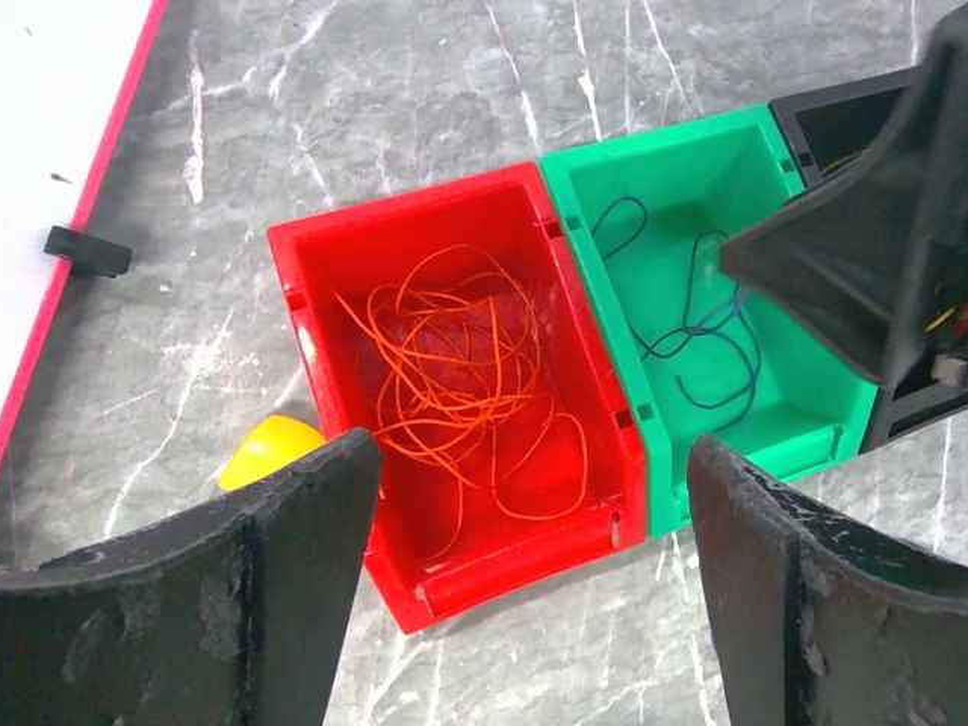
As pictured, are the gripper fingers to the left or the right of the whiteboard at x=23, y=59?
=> right
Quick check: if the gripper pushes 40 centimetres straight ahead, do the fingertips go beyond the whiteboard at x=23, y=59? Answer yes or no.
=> yes
